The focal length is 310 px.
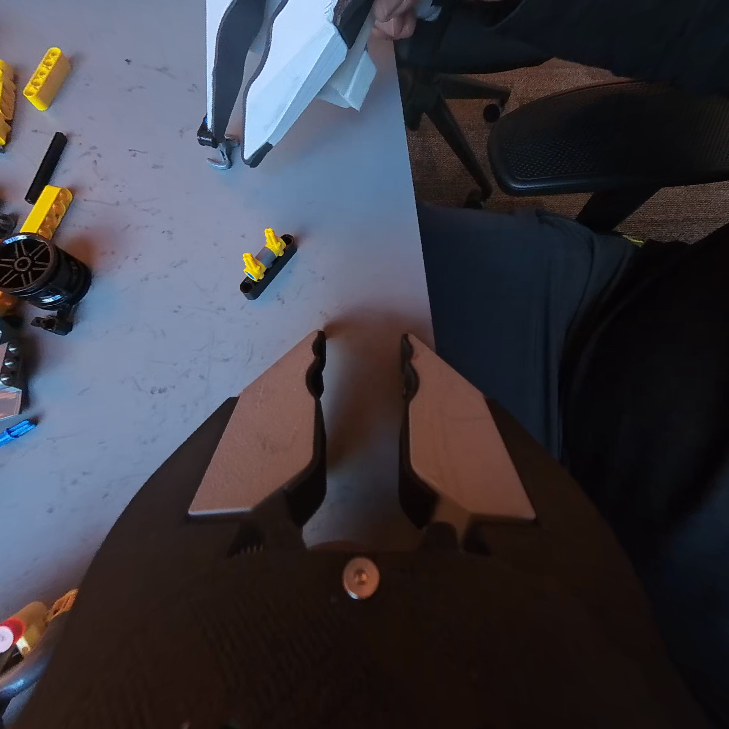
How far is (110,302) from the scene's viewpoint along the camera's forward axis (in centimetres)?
15.5

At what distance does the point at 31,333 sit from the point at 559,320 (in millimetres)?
337

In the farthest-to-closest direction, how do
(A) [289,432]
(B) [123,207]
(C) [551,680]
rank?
(B) [123,207]
(A) [289,432]
(C) [551,680]

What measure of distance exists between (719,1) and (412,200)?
0.17 m

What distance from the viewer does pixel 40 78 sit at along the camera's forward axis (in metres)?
0.18

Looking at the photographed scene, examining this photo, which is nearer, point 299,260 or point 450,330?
point 299,260

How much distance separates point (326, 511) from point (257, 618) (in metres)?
0.10

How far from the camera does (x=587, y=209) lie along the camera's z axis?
0.35 meters

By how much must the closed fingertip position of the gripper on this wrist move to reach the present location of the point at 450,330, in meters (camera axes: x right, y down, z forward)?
(0.071, -0.013, 0.099)

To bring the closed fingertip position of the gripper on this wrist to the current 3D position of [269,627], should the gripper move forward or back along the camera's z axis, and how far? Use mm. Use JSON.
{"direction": "back", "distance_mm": 108}

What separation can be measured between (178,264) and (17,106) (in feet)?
0.49

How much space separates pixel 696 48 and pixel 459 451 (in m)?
0.27

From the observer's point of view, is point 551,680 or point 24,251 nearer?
point 551,680

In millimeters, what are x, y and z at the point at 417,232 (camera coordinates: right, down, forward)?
(30, -74, 172)

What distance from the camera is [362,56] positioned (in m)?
0.15

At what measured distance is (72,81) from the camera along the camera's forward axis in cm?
18.9

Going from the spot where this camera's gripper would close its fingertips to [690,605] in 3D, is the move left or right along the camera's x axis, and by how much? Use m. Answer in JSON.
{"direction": "right", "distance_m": 0.169}

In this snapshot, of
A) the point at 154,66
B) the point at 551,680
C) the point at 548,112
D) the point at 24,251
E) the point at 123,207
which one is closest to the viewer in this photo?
the point at 551,680

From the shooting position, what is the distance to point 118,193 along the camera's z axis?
171 mm

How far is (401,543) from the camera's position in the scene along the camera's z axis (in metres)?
0.13

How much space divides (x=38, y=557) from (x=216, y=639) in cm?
14.8

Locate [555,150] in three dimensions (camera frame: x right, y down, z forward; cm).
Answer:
(14.7, -16.5, 23.6)

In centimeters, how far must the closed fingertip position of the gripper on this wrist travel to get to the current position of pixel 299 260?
5.5

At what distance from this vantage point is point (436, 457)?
7.5 cm

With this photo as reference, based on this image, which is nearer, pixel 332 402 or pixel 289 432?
pixel 289 432

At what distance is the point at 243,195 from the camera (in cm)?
17.4

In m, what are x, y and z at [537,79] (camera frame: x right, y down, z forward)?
(0.623, -1.028, 1.102)
